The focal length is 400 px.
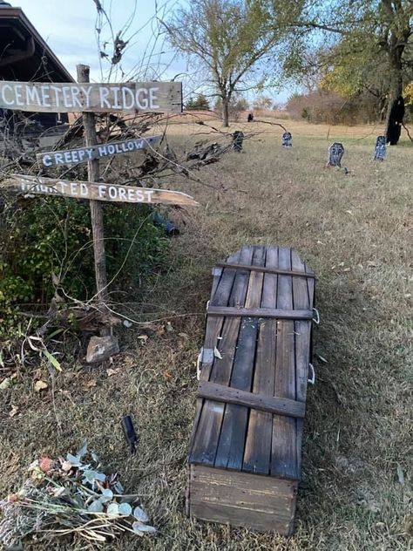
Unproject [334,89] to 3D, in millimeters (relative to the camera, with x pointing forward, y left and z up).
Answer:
(20328, -6507, 9483)

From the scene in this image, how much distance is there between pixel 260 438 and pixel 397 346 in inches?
75.0

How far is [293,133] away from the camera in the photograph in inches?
952

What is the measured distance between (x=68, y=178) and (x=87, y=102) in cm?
85

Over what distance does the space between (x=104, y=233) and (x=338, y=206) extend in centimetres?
505

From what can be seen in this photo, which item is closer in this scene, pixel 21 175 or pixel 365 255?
pixel 21 175

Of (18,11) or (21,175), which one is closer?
(21,175)

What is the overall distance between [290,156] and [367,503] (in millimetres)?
12665

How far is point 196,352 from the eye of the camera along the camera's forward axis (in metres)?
3.15

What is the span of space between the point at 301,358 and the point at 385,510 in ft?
2.81

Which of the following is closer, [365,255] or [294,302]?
[294,302]

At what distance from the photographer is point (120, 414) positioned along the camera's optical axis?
2588mm

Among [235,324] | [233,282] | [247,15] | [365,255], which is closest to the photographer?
[235,324]

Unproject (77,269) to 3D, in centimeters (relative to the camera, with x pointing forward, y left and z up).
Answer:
(317, 102, 4)

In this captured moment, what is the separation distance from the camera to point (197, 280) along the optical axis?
164 inches

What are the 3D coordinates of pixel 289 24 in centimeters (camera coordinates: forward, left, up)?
(1487, -310, 934)

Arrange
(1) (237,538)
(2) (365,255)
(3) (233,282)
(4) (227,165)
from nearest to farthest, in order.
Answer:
(1) (237,538) < (3) (233,282) < (2) (365,255) < (4) (227,165)

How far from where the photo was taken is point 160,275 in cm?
424

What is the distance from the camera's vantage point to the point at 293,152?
1480 cm

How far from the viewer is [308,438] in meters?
2.45

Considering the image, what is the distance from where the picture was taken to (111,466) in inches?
88.3

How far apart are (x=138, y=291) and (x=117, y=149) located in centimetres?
155

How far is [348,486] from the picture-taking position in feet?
7.09
